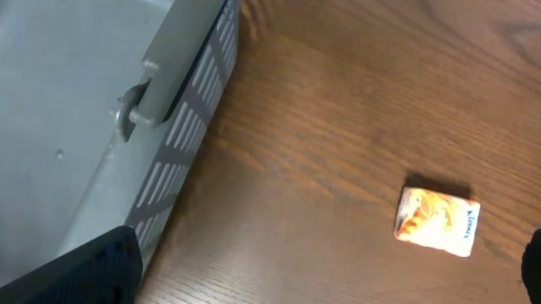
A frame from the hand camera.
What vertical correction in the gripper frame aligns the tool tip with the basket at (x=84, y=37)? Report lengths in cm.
down 4.0 cm

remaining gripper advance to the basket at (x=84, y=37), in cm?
31.7 cm

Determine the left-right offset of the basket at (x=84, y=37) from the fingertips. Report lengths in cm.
left 24.4 cm

